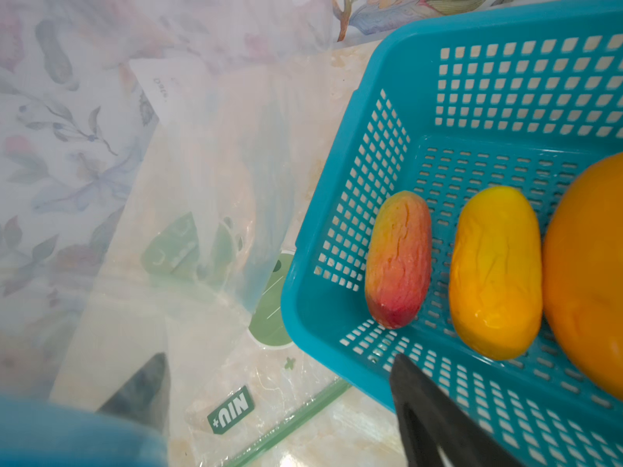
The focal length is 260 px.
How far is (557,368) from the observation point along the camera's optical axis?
0.219 m

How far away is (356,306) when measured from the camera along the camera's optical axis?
10.16 inches

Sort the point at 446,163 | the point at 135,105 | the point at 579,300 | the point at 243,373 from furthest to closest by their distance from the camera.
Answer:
the point at 135,105 → the point at 243,373 → the point at 446,163 → the point at 579,300

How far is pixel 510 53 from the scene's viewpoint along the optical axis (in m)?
0.209

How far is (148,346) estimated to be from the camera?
1.278 feet

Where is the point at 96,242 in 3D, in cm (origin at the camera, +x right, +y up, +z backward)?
(-47.2, -1.8, -52.4)

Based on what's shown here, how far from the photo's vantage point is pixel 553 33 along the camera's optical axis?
0.192 m

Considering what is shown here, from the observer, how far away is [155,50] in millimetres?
520

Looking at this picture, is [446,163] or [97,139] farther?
[97,139]

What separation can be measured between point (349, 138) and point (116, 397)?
493 mm

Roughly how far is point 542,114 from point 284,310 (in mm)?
261

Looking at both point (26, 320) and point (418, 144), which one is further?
point (26, 320)

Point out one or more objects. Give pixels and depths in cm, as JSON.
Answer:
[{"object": "teal basket", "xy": [323, 258], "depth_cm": 22.0}, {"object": "red-tinged mango", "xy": [397, 258], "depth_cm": 22.4}]

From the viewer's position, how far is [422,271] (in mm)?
224

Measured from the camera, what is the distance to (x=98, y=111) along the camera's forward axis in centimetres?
48.5

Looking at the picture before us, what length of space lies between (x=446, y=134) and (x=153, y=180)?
20.18 inches

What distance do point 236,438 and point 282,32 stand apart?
545 millimetres

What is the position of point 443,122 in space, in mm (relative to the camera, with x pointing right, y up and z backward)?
(132, 106, -279)
